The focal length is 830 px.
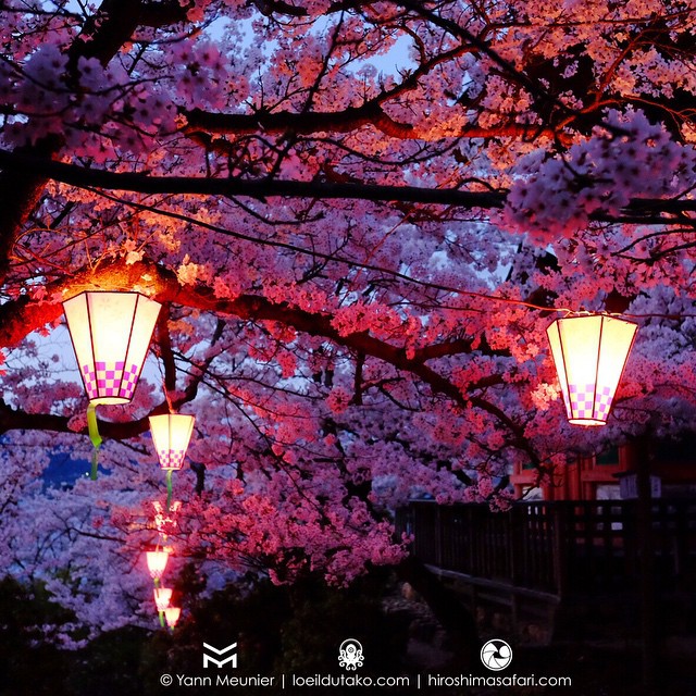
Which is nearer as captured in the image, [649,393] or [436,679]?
[649,393]

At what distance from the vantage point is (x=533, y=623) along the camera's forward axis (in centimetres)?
1173

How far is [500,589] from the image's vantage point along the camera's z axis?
1209cm

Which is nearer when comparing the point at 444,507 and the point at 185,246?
the point at 185,246

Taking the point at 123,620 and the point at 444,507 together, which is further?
the point at 123,620

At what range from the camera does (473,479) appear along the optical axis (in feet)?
54.1

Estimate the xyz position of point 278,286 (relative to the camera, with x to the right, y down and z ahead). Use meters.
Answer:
(-0.55, -0.49, 6.62)

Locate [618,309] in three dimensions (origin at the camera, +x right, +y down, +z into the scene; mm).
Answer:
(2225, -318, 6852)

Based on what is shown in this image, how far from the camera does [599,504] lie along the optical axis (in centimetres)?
1004

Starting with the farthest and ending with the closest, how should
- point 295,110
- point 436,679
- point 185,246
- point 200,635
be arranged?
point 200,635
point 436,679
point 185,246
point 295,110

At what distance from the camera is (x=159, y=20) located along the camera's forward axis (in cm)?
543

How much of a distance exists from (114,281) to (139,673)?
48.8 ft

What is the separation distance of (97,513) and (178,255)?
15202mm

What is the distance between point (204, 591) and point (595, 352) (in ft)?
48.5

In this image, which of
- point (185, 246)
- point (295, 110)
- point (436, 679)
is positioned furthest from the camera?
point (436, 679)

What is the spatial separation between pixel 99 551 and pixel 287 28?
52.4ft

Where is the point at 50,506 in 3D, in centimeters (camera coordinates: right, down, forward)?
(-770, 409, 2153)

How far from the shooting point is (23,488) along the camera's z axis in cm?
1806

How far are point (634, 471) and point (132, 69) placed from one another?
796 centimetres

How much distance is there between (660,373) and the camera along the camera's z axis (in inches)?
347

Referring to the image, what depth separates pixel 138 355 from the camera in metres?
4.52

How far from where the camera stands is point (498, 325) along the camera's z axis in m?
7.19

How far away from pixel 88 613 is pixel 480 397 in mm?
15998
